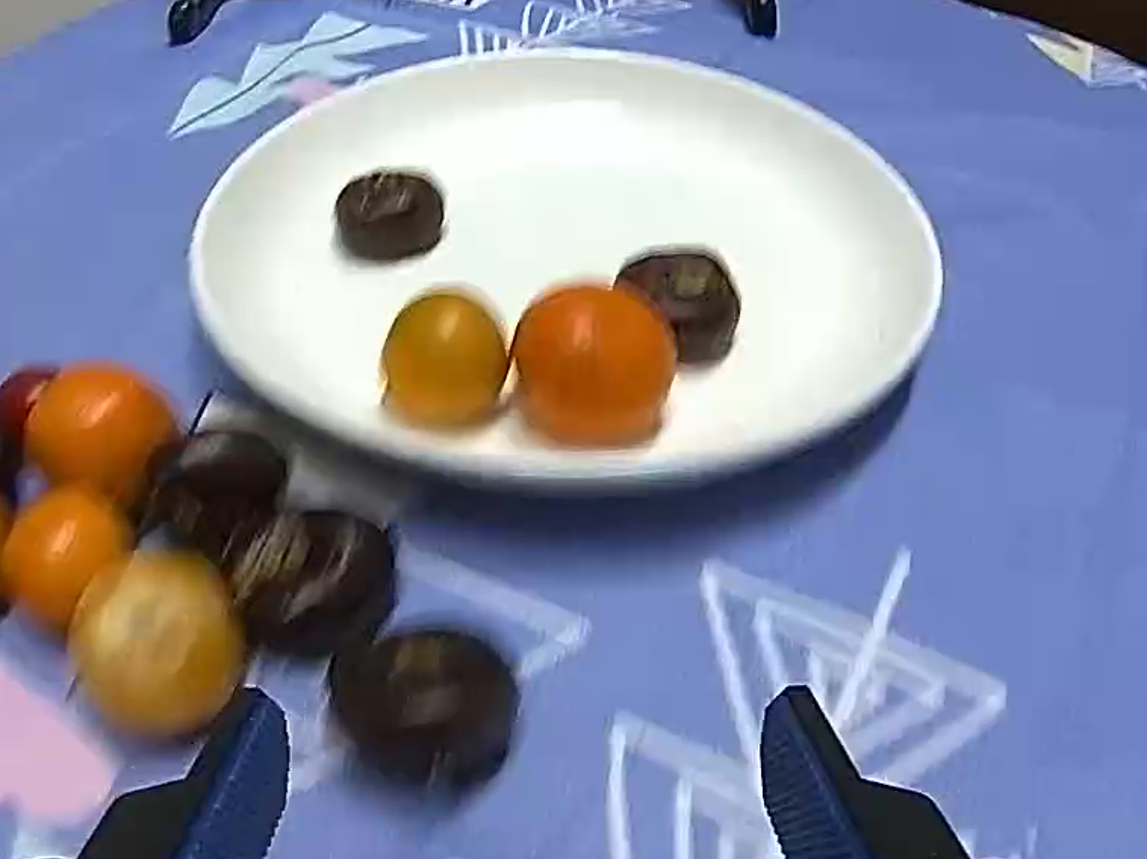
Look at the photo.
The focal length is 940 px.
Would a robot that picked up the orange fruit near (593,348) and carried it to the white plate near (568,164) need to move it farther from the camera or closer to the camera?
farther

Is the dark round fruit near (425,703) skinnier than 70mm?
yes

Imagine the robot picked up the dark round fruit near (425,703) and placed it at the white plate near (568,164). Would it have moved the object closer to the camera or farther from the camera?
farther

